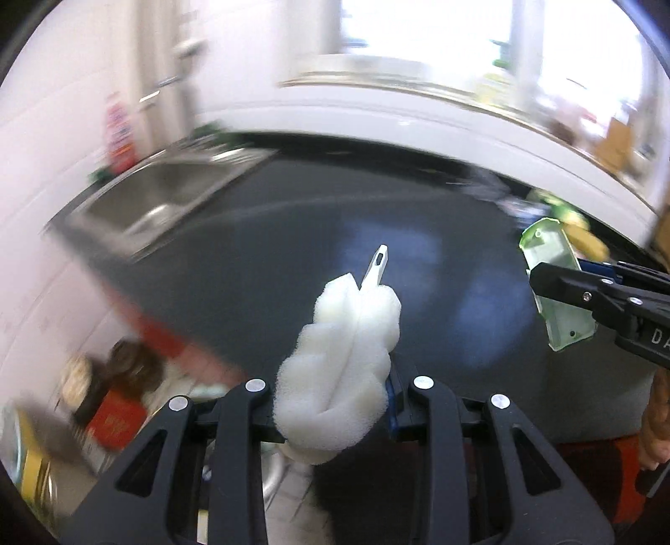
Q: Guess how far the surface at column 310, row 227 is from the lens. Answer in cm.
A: 34.0 cm
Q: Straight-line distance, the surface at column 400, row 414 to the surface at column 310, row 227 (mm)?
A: 293 mm
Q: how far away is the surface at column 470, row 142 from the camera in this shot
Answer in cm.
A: 44.9 cm
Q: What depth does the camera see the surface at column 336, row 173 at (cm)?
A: 47.0 cm
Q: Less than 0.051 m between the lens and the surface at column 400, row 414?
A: no
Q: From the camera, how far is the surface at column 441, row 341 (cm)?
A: 22.2 cm
